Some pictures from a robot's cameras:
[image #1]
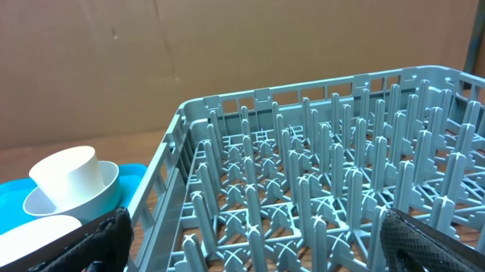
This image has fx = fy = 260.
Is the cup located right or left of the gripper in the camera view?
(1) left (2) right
1
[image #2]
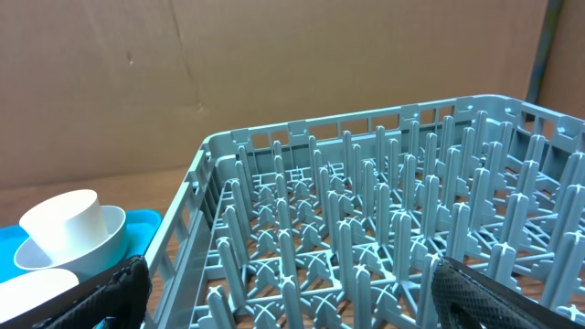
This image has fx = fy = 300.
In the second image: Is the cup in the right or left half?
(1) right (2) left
2
